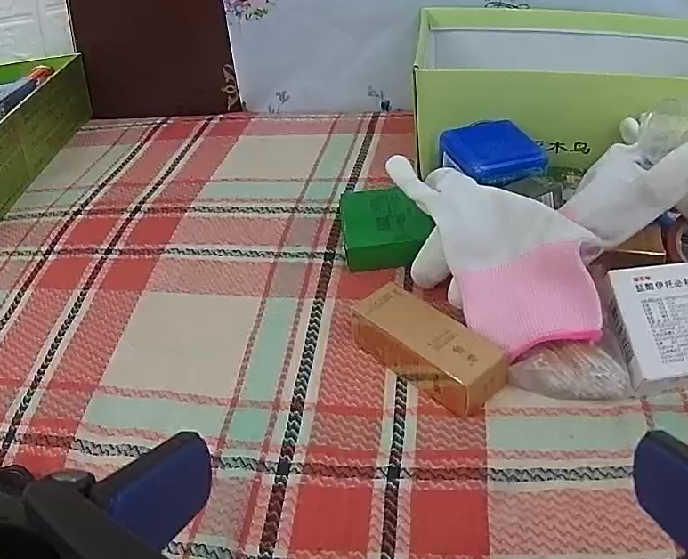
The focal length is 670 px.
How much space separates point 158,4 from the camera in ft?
1.88

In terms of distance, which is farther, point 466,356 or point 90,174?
point 90,174

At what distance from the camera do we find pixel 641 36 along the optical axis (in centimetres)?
52.1

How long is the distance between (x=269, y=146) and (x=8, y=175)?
229 mm

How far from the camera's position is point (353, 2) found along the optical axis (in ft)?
1.80

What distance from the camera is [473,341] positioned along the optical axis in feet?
1.06

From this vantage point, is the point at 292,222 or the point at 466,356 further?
the point at 292,222

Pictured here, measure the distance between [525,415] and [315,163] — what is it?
11.23 inches

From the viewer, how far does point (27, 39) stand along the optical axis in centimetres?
62.7

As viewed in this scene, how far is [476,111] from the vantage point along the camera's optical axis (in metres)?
0.43

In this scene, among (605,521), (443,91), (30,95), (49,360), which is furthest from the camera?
(30,95)

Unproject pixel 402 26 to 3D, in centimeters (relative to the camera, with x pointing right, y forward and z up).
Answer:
(4.9, 55.9, 22.6)

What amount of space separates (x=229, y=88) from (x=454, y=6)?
8.96 inches

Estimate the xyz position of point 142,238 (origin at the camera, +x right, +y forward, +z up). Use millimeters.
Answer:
(-143, 454, 28)

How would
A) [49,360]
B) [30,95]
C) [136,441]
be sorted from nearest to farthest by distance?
[136,441]
[49,360]
[30,95]

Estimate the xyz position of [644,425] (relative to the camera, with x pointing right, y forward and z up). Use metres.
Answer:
(0.145, 0.292, -0.072)

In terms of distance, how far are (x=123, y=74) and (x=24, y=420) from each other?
41.1 cm

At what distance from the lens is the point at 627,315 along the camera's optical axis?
12.20 inches

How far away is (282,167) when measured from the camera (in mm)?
520

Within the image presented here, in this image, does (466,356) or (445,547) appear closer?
(445,547)

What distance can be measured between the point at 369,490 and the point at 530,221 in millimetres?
167

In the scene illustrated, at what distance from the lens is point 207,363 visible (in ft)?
1.17

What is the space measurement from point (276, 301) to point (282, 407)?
0.08 metres
